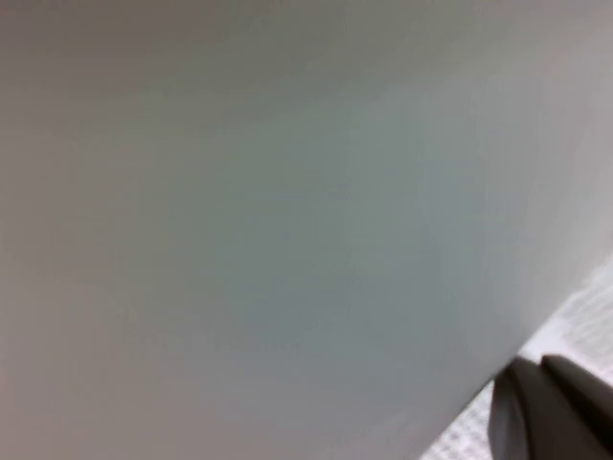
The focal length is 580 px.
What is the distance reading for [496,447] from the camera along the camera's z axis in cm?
11.5

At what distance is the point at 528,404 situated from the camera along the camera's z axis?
0.10 metres

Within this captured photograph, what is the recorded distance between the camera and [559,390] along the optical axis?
0.10 m

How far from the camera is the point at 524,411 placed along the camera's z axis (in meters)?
0.10

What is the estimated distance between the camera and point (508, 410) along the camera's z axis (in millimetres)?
107

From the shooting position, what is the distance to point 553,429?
0.09 m
